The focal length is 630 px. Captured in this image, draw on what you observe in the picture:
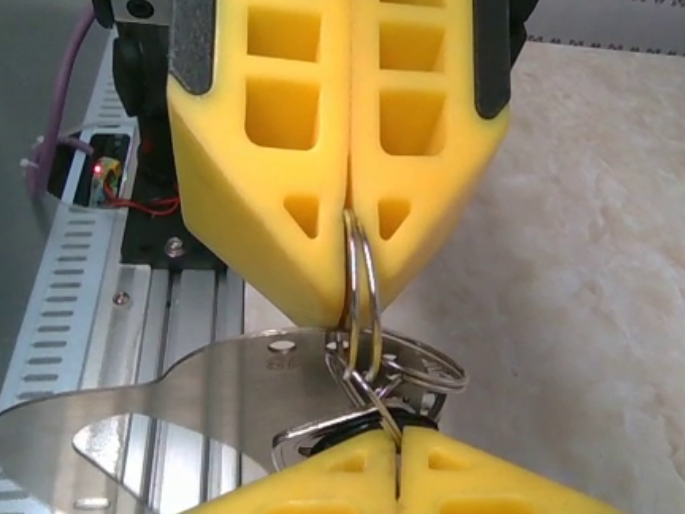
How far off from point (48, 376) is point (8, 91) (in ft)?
0.91

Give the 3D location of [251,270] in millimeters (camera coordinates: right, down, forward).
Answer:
(-14, 2, 100)

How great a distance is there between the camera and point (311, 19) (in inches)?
3.56

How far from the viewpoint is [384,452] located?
0.08 metres

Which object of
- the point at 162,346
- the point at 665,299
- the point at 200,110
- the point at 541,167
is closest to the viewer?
the point at 200,110

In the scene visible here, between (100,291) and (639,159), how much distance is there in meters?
0.49

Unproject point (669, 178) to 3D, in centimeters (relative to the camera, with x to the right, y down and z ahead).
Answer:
(31.4, -7.5, 56.9)

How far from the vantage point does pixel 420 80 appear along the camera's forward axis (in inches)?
3.60

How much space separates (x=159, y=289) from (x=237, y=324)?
2.25 inches

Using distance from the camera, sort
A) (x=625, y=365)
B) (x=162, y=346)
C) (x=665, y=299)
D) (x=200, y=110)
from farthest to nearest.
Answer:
1. (x=665, y=299)
2. (x=625, y=365)
3. (x=162, y=346)
4. (x=200, y=110)

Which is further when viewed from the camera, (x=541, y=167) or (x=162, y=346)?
(x=541, y=167)

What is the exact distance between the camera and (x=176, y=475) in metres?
0.34

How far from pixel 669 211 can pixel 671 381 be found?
0.19m

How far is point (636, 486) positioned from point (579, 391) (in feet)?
0.22

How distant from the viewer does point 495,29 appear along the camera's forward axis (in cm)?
9.5

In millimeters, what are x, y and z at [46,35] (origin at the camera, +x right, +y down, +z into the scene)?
(-271, -204, 584)

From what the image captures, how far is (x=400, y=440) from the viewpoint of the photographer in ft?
0.28

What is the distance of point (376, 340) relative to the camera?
91mm

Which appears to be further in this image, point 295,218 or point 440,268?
point 440,268

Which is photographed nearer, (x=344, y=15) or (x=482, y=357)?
(x=344, y=15)

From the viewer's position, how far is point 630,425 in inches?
15.48

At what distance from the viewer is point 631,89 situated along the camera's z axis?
0.67m

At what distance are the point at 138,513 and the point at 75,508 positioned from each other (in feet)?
0.10
